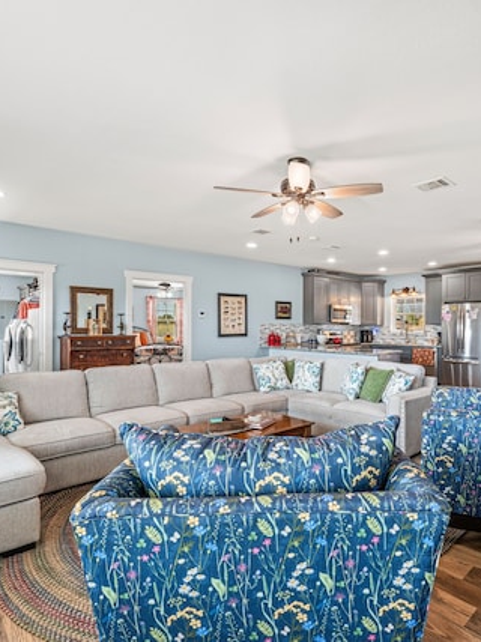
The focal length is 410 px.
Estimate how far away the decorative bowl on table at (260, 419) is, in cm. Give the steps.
Edge pixels: (243, 421), (282, 415)
Actual span ≈ 33.5 cm
Apparent span = sqrt((282 - 243)^2 + (421 - 415)^2) = 39 px
Depth = focal length * actual span / apparent span = 410 * 33.5 / 39 = 352.2 cm
